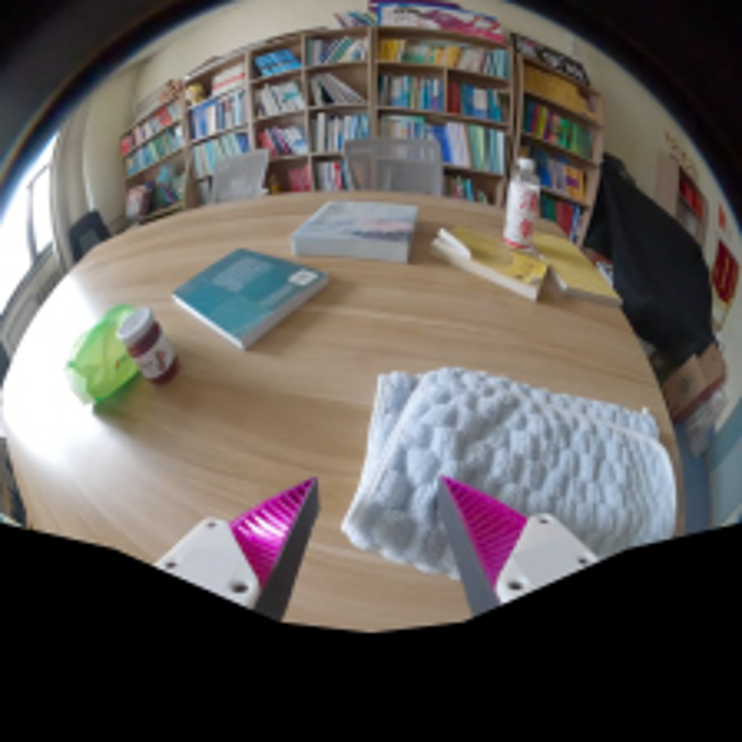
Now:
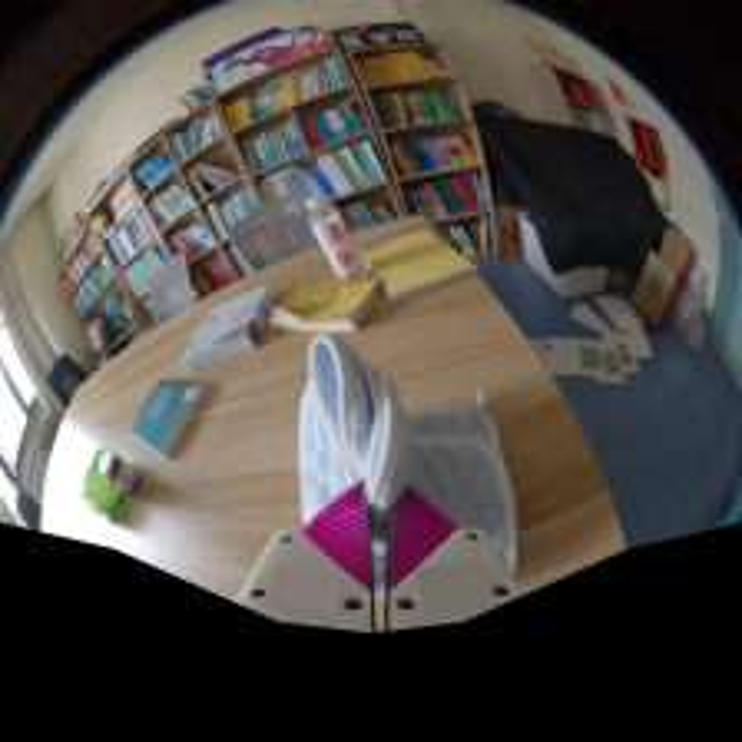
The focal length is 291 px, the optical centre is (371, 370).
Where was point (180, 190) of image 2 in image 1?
[296, 90]
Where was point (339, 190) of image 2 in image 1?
[455, 159]
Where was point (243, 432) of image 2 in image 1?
[404, 354]
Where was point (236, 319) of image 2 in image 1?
[381, 222]
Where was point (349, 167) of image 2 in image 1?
[475, 144]
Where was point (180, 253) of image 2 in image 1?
[265, 148]
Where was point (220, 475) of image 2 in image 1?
[363, 402]
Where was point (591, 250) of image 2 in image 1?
[650, 327]
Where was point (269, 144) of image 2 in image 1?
[409, 88]
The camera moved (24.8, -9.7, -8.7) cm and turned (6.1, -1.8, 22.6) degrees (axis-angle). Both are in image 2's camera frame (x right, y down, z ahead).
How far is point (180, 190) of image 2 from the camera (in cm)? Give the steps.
In image 1: (296, 90)
Lens distortion: too large to triangulate
Estimated depth ~ 130.2 cm
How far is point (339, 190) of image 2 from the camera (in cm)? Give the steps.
In image 1: (455, 159)
Lens distortion: too large to triangulate
Estimated depth ~ 152.4 cm
